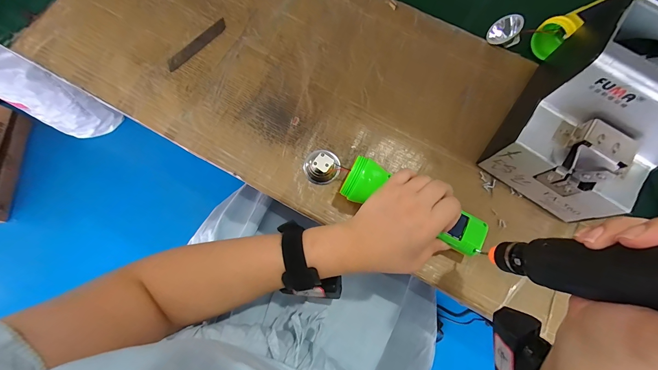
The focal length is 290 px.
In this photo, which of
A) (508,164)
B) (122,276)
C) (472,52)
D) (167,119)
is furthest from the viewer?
(472,52)

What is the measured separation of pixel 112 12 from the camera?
40.1cm

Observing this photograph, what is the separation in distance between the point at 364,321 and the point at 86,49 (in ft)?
1.920

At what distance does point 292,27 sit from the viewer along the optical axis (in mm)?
410

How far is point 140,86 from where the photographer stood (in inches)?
15.17

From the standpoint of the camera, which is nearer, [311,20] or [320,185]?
[320,185]

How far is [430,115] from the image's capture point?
38.4 cm

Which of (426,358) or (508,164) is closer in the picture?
(508,164)

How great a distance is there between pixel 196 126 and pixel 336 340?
318 mm

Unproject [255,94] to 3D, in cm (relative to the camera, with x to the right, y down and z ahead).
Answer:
(-9.8, -12.1, 38.4)

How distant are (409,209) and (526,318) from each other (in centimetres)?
13.6

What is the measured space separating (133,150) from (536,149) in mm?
1282

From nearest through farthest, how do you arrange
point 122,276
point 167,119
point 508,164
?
point 122,276, point 508,164, point 167,119

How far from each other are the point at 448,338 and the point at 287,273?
881 mm

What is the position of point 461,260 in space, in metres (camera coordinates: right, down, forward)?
(0.154, 0.088, 0.335)

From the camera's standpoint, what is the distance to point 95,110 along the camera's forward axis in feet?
3.286

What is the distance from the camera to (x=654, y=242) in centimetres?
14.6

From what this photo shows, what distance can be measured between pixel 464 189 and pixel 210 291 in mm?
311

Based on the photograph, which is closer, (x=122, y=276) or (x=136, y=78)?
(x=122, y=276)

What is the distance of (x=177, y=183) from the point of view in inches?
50.07

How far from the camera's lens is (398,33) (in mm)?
410

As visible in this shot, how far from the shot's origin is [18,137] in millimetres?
1041

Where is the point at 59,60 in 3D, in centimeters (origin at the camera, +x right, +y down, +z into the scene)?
(-38.3, -17.7, 41.0)
